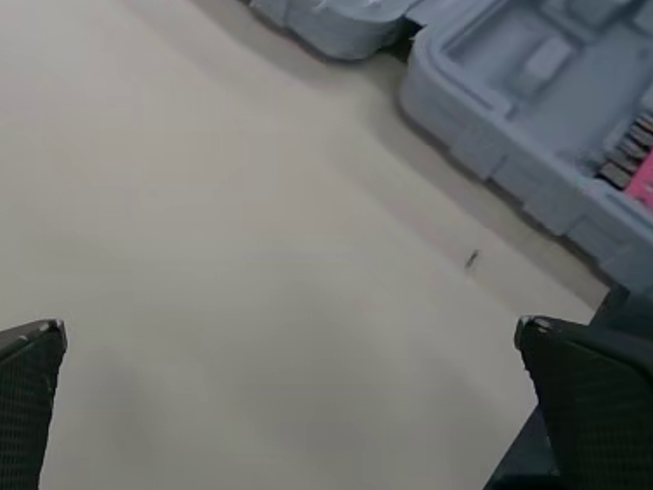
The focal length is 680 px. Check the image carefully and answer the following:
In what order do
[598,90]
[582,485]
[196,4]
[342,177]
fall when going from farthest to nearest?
[598,90] > [196,4] > [342,177] > [582,485]

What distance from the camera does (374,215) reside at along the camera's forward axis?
0.596 feet

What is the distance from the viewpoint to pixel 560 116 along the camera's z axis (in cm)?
21.9

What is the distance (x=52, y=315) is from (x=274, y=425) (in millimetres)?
52

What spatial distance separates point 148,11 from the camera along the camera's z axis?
19.8 centimetres

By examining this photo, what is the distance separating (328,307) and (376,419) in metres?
0.028

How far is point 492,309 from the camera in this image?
17.7cm

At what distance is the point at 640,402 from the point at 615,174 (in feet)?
0.447

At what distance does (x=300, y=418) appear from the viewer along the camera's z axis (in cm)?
14.5

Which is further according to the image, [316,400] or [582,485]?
[316,400]

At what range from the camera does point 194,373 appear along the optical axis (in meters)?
0.142

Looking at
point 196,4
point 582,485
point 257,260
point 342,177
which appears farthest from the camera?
point 196,4

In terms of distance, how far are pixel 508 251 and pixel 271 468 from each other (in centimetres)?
9.0

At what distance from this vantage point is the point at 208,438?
13.6 centimetres

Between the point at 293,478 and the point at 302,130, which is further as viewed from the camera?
the point at 302,130

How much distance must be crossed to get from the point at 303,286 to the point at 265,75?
69mm

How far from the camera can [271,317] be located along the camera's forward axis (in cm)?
15.6

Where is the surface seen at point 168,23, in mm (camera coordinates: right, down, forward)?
(-46, -65, 198)

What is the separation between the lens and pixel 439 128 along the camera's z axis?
196 millimetres

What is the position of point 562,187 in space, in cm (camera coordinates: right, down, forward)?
(5.9, -1.4, 18.4)

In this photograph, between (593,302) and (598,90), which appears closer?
(593,302)

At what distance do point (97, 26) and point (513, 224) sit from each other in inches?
5.03

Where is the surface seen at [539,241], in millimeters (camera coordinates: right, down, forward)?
(57, -1, 195)
